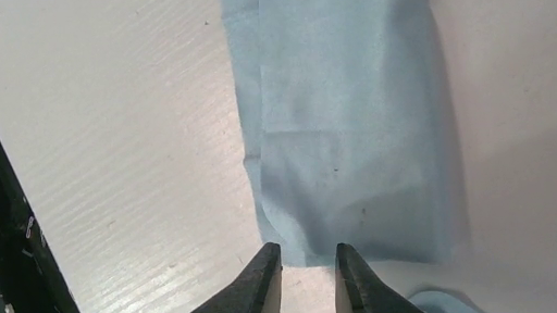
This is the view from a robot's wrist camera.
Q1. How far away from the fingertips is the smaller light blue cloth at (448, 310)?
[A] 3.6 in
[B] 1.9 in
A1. B

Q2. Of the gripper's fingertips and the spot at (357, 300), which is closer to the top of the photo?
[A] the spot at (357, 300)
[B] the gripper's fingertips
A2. B

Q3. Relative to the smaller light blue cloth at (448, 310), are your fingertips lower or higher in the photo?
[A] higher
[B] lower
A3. A

